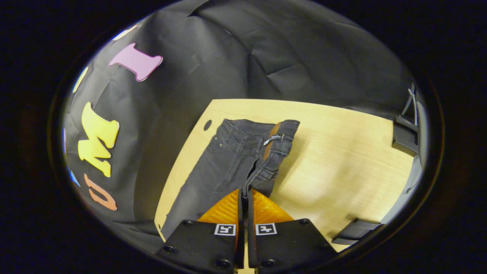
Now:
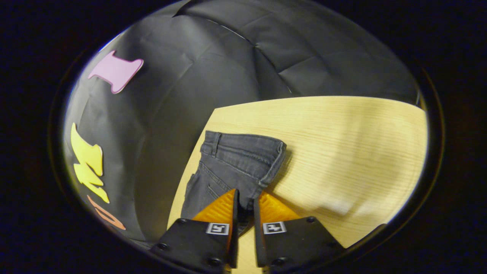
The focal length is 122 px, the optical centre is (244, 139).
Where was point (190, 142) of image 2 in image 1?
[191, 123]
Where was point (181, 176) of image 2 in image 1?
[181, 148]
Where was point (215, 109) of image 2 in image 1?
[213, 100]
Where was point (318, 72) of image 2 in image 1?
[300, 78]
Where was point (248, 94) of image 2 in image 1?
[239, 91]
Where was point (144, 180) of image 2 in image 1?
[150, 153]
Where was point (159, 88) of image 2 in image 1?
[172, 80]
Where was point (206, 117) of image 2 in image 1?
[205, 105]
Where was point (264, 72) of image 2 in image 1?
[255, 74]
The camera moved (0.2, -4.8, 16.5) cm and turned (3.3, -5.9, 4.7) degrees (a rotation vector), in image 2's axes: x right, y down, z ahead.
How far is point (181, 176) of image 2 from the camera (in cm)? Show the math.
In image 1: (181, 148)
Lens distortion: too large to triangulate
Depth by eye: about 48.1 cm
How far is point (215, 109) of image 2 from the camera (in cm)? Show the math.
In image 1: (213, 100)
Lens distortion: too large to triangulate
Depth by eye: about 50.1 cm
